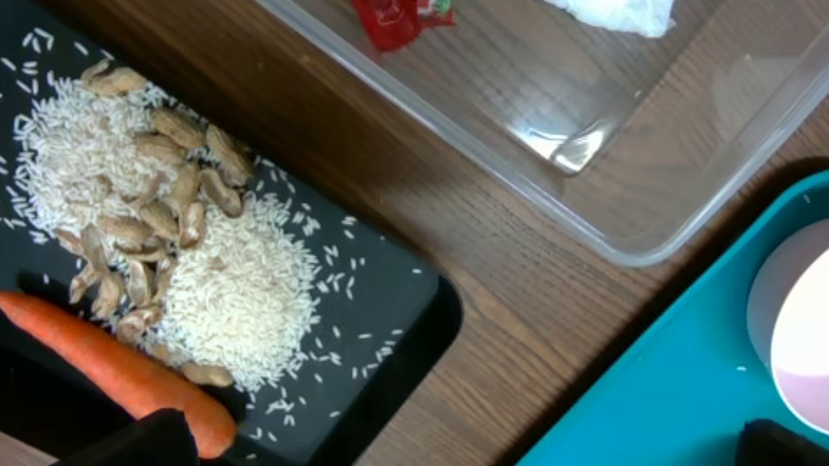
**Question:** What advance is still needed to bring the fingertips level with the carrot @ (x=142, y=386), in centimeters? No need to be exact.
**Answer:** 15 centimeters

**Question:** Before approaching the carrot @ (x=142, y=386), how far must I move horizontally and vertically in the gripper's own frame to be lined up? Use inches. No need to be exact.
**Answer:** Left 6 inches and down 5 inches

